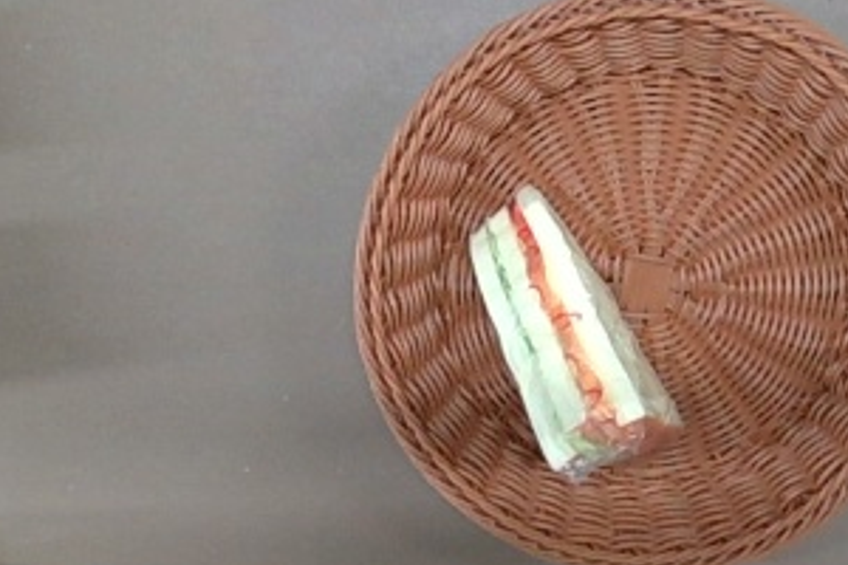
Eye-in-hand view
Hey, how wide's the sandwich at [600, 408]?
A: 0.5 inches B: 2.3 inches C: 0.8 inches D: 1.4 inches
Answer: B
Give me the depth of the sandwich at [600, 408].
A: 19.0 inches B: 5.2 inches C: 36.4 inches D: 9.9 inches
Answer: A
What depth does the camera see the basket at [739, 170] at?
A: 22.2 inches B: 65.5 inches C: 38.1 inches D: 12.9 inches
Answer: A
